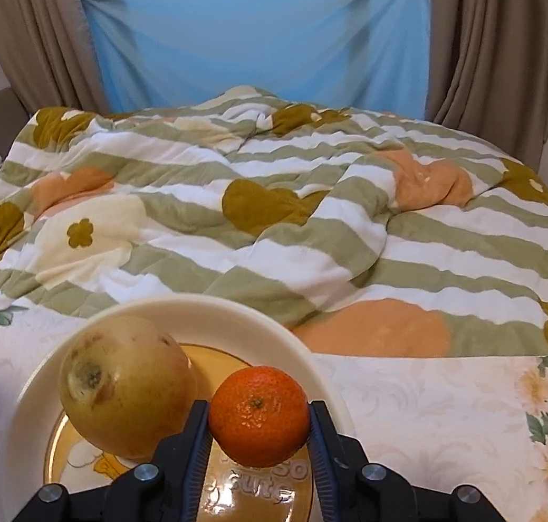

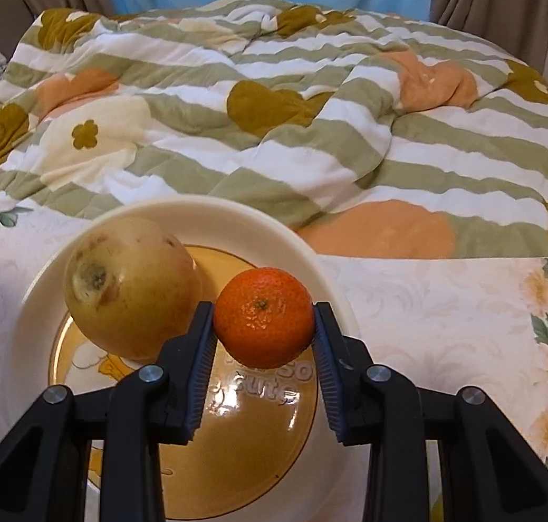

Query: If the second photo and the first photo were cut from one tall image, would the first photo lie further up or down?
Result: up
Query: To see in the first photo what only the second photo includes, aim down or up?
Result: down
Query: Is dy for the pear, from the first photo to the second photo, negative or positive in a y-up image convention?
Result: positive
